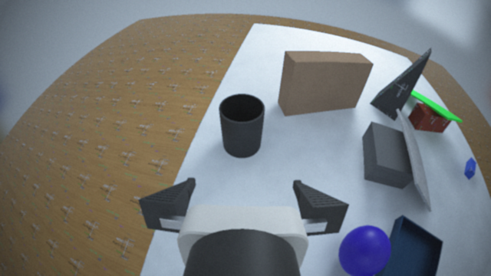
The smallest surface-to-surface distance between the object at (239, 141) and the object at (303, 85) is 2.9 in.
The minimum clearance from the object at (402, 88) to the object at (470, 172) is 9.8 in.
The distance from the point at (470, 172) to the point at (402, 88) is 11.5 in.
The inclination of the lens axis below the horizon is 49 degrees.
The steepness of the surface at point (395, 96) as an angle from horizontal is 90 degrees.
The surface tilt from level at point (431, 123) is 90 degrees.
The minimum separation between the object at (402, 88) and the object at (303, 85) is 2.2 in.
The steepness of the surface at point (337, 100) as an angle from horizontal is 90 degrees.
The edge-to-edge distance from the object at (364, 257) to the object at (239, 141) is 7.1 in.
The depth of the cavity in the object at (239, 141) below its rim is 3.0 in.
